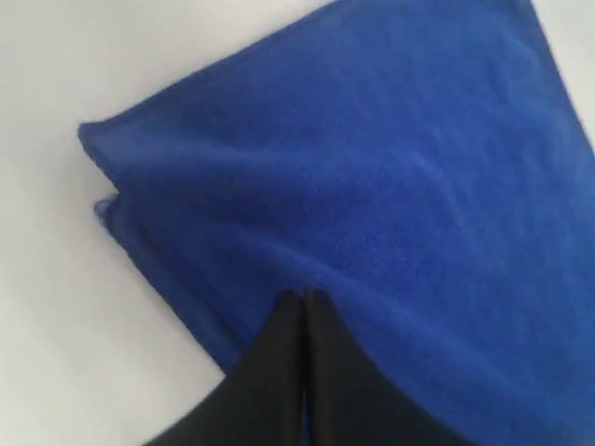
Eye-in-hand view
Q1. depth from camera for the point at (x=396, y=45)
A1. 25.6 centimetres

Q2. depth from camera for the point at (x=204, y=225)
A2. 19.4 centimetres

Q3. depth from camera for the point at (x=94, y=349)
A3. 19.0 centimetres

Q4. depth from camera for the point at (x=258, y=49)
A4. 22.1 centimetres

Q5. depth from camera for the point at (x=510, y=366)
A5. 26.5 centimetres

